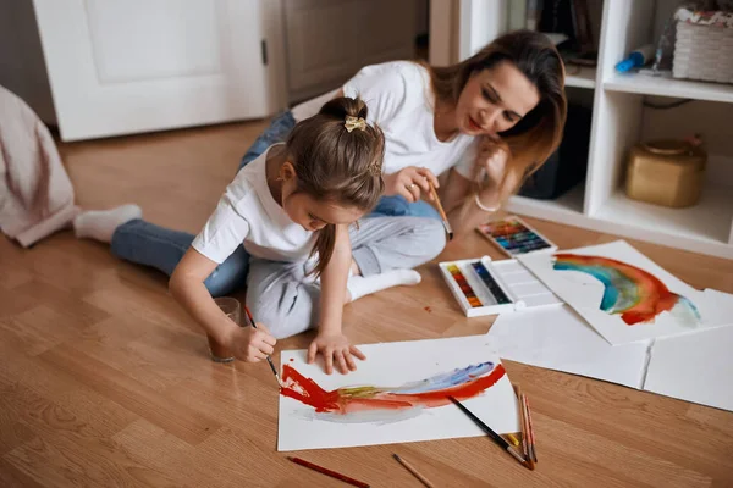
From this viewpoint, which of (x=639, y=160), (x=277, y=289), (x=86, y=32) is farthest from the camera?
(x=86, y=32)

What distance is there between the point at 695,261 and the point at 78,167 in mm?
1806

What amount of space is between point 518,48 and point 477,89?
11 cm

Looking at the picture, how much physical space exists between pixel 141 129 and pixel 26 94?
47 centimetres

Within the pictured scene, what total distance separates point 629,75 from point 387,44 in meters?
1.61

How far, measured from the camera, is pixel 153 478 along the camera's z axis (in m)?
1.00

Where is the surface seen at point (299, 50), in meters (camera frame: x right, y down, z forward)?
(-0.26, -0.75, 2.70)

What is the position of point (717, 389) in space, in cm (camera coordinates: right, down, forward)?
(58, 24, 115)

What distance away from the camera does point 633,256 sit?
5.15 ft

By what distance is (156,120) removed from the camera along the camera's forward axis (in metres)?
2.51

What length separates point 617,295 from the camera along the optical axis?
1412mm

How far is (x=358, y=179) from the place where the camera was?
1037 millimetres

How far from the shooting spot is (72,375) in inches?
48.8

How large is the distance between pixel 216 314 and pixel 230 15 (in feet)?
5.24

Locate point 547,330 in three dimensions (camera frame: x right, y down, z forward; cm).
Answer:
(34, 16, 132)

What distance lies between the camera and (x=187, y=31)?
243cm

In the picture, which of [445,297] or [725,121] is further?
[725,121]

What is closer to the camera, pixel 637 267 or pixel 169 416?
pixel 169 416

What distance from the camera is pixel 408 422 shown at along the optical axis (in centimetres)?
108

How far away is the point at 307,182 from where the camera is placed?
1.05 metres

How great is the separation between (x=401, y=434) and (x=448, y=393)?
4.8 inches

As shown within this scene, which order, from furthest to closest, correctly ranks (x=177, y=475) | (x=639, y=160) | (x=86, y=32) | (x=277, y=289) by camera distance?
(x=86, y=32), (x=639, y=160), (x=277, y=289), (x=177, y=475)

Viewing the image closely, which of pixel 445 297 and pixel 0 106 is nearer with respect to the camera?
pixel 445 297
